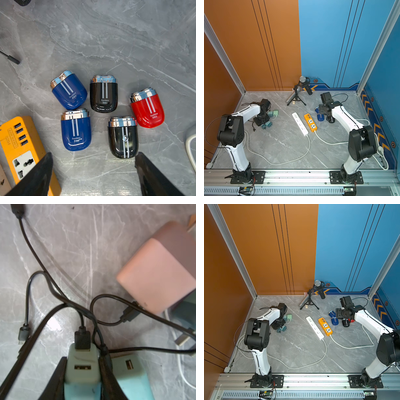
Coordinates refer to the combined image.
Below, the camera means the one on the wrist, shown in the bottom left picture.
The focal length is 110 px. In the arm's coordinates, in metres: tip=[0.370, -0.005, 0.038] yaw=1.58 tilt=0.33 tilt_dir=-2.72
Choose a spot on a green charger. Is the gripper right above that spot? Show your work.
Green charger: pixel (81, 375)
Where the gripper would land: (83, 362)
Error right in the image ≈ 0.002 m
Error up in the image ≈ 0.008 m, ignoring height (the point only appears below the landing spot because of the viewpoint)
Image right, in the arm's axes = (cos(yaw), sin(yaw)) = (cos(1.58), sin(1.58)) = (-0.009, 1.000)
Image up, in the arm's axes = (-sin(yaw), cos(yaw)) = (-1.000, -0.009)
Move = error right × image right + error up × image up = 0.002 × (-0.009, 1.000) + 0.008 × (-1.000, -0.009) = (-0.008, 0.002) m
Target = tip + move = (0.370, -0.005) + (-0.008, 0.002) = (0.362, -0.003) m
Length of the move = √((-0.008)² + 0.002²) = 0.008 m
Lined up (within 0.02 m)? 0.008 < 0.02, so yes
